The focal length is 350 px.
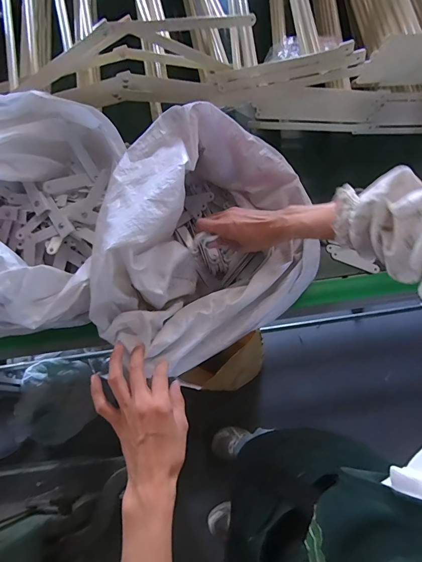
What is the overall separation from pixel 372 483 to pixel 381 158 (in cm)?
74.9

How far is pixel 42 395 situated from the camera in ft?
3.986

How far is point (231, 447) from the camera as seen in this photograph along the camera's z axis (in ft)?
3.996

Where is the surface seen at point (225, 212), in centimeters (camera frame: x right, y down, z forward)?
(2.2, -10.0, 50.4)

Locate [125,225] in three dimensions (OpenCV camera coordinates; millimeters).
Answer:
(-103, -67, 416)

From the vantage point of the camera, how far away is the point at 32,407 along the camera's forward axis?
120.5cm

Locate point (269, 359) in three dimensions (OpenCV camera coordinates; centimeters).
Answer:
(23.0, 30.9, 135.9)

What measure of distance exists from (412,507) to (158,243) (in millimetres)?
410

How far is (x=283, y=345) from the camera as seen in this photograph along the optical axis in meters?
1.393

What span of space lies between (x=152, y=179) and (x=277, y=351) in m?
1.059

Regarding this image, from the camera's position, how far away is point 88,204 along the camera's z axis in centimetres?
54.2

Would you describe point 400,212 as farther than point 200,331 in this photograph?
No

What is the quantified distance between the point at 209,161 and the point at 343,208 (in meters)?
0.255

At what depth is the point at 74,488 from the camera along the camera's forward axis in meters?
1.047

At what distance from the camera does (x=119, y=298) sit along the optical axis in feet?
1.447

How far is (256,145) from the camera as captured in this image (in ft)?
1.777

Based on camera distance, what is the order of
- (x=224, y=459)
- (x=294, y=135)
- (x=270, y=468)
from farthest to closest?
1. (x=224, y=459)
2. (x=294, y=135)
3. (x=270, y=468)

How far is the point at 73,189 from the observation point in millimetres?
550

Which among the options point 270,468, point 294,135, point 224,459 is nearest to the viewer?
point 270,468

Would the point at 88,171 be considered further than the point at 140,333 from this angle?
Yes

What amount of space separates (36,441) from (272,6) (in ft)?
4.771

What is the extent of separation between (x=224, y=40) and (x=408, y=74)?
1.097 feet

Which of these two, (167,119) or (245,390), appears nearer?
(167,119)
